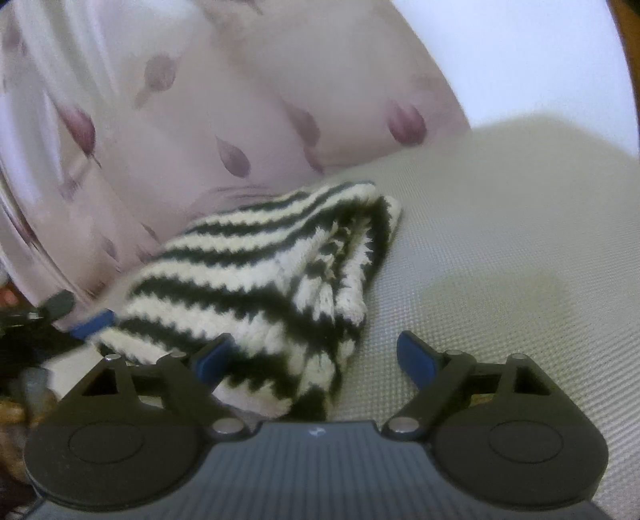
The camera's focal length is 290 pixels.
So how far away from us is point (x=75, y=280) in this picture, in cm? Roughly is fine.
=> roughly 74cm
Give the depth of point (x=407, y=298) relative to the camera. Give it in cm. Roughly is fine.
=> roughly 19cm
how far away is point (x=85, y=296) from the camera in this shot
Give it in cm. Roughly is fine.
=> roughly 78cm
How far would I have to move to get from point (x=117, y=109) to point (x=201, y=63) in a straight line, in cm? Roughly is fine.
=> roughly 20cm
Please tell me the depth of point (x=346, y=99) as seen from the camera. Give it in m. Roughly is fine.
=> roughly 0.39m
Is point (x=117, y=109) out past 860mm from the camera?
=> no
